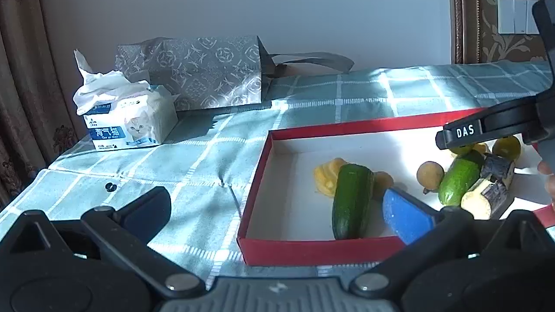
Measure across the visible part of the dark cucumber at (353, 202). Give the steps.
True span ≈ 3.0 cm
Edge pixels: (333, 199), (369, 205)
Span in pixels = √((369 - 333)² + (205 - 199)²) = 36 px
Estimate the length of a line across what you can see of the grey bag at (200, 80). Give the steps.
True span ≈ 12.2 cm
Edge pixels: (199, 38), (201, 108)
Span in pixels = √((201 - 199)² + (108 - 38)²) = 70 px
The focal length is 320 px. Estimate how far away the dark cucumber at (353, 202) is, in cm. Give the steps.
Distance from the camera = focal length · true span / span in pixels = 320 · 3.0 / 36 = 26.7 cm
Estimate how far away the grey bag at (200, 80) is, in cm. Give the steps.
Distance from the camera = focal length · true span / span in pixels = 320 · 12.2 / 70 = 55.8 cm
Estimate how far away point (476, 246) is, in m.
0.078
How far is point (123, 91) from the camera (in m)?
0.462
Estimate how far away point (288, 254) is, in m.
0.229
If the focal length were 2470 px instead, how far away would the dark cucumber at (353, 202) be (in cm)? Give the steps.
Distance from the camera = focal length · true span / span in pixels = 2470 · 3.0 / 36 = 205.8 cm
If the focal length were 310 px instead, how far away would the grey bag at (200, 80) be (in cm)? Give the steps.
Distance from the camera = focal length · true span / span in pixels = 310 · 12.2 / 70 = 54.0 cm
